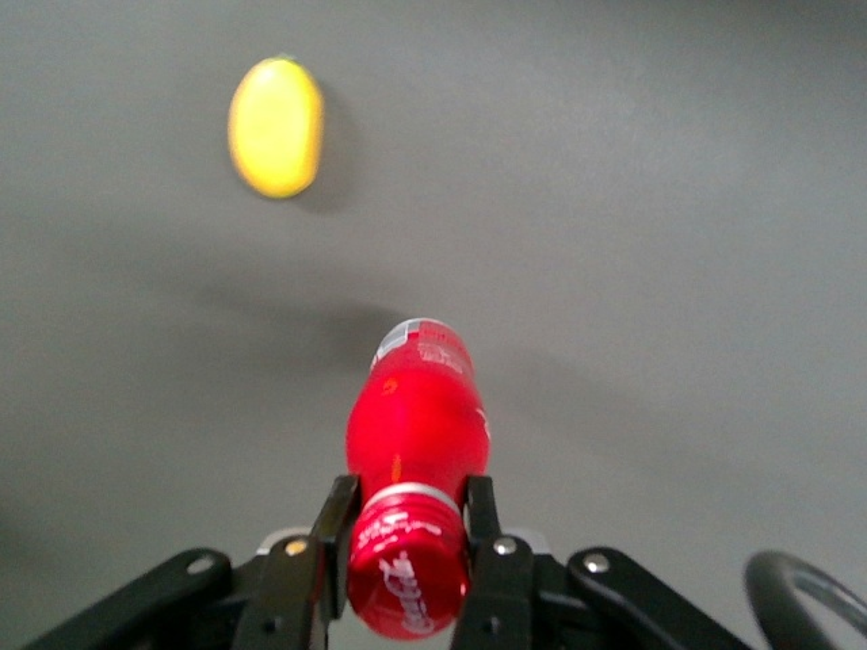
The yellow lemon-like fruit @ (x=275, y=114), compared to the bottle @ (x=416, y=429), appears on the left side in the image.
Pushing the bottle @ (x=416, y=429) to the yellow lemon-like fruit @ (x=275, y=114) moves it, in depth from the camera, farther
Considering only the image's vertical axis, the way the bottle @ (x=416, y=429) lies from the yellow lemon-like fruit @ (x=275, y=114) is down.
